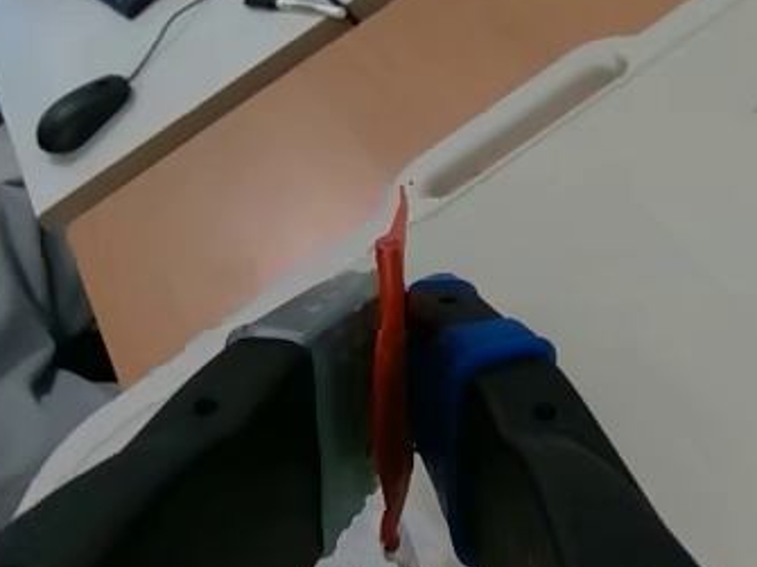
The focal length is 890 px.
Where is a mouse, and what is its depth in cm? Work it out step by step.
Pixel: (75, 118)
Edge pixels: (41, 148), (121, 77)
Size in pixels = sqrt((121 - 41)^2 + (148 - 77)^2) = 107 px
Physical size: about 10.4 cm
Depth = focal length * physical size / size in pixels = 890 * 10.4 / 107 = 86.5 cm
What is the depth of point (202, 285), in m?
0.715
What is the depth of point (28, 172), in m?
0.869
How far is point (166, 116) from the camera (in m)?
0.849
